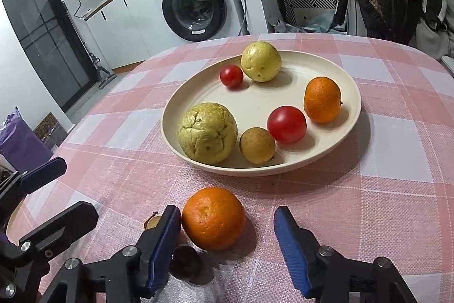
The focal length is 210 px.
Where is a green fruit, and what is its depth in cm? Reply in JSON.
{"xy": [208, 131], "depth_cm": 13.8}
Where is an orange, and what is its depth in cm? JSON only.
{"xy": [214, 220], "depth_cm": 11.1}
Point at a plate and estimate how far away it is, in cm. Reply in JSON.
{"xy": [253, 100], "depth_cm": 21.5}
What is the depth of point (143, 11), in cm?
126.9
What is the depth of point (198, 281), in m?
0.116
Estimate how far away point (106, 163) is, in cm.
22.5
